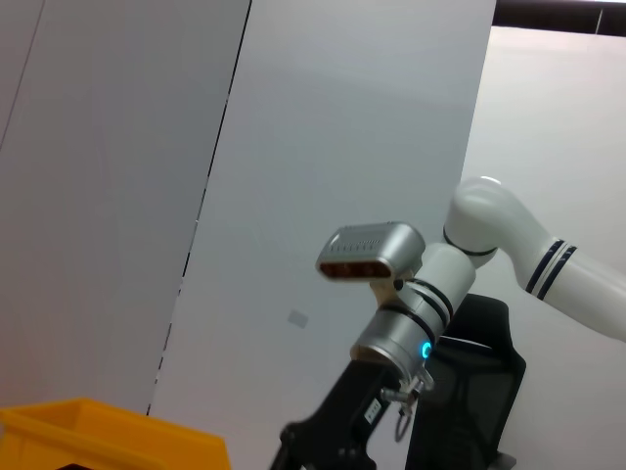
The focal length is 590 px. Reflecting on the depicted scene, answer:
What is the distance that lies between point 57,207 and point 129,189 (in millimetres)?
126

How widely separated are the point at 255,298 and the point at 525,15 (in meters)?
3.151

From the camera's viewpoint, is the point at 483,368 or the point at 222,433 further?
the point at 483,368

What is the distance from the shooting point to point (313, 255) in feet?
3.052

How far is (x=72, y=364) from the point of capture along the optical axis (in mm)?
747

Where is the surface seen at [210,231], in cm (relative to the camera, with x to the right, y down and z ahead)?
(-15.4, -1.0, 95.8)

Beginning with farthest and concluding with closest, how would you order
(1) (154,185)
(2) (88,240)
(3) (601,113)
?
1. (3) (601,113)
2. (1) (154,185)
3. (2) (88,240)

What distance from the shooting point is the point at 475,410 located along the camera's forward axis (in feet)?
7.476

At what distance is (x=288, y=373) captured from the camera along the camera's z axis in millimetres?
913

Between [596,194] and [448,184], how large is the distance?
6.431 ft

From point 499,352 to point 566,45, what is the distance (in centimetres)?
148.0

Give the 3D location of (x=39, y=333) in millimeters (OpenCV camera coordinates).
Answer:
(-303, 109, 683)

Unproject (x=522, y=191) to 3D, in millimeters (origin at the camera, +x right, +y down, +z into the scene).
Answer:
(954, -203, 2640)

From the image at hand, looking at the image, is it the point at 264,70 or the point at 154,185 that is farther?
the point at 264,70

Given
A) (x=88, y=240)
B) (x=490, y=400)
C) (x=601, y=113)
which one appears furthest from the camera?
(x=601, y=113)

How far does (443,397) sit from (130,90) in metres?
1.928

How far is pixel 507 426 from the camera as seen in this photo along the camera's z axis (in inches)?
98.80

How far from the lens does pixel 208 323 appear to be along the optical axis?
0.941 m

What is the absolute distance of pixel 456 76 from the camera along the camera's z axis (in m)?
0.934

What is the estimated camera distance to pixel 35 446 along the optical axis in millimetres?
559

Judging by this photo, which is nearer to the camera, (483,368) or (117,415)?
(117,415)

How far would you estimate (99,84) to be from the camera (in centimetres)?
69.6

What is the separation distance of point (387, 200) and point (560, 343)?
190.9 cm
